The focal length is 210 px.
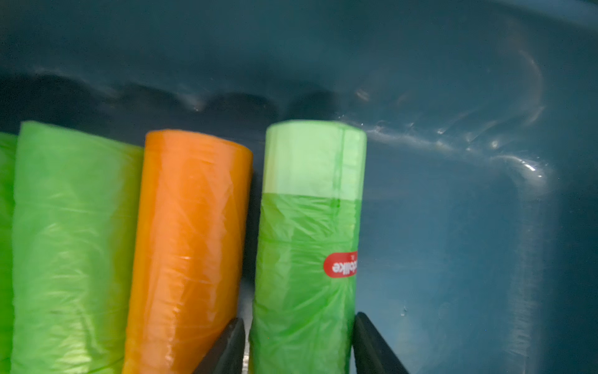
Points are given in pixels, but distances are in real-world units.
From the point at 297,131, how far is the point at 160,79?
0.244 feet

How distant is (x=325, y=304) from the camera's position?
0.075m

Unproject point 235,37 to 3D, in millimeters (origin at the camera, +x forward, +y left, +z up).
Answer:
(77, 22, 56)

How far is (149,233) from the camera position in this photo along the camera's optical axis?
77 mm

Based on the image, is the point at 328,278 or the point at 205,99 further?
the point at 205,99

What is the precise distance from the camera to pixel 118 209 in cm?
8.2

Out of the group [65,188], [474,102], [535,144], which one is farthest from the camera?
[535,144]

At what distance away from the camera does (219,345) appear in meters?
0.074

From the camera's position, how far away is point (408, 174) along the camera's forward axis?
0.130 m

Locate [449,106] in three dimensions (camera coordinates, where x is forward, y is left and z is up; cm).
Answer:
(10.5, -7.7, 4.4)

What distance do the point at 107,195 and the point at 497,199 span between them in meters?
0.217

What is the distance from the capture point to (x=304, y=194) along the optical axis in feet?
0.246

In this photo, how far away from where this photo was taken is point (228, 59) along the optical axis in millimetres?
88

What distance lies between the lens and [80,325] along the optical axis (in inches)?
3.00

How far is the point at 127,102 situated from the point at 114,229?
63mm

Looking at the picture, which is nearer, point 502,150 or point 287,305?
point 287,305

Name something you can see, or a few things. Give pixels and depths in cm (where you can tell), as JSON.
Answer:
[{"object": "red oval label", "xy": [341, 266], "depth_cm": 7.7}, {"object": "translucent orange film roll", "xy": [187, 242]}]
